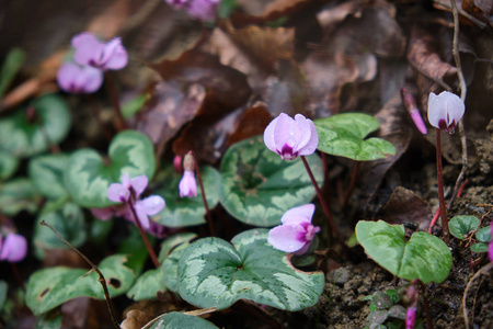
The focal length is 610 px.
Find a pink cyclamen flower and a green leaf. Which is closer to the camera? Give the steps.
Pink cyclamen flower: at (99, 52), depth ≈ 25.4 cm
Green leaf: at (244, 274), depth ≈ 19.6 cm
Comparison: 19.6 < 25.4
Answer: green leaf
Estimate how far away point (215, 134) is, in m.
0.260
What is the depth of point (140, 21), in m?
0.335
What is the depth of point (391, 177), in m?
0.227
